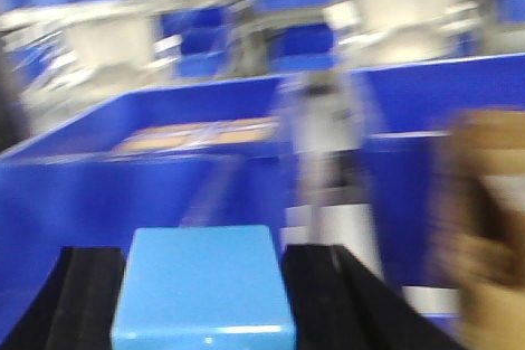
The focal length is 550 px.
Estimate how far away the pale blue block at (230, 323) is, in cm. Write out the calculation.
Physical span: about 2.7 cm
Edges: (114, 323), (293, 323)
Span in pixels = 293 - 114 = 179 px
Distance = focal length * physical span / span in pixels = 550 * 2.7 / 179 = 8.3 cm
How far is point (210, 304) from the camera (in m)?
0.088
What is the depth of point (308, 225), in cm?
74.0
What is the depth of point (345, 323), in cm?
8.4
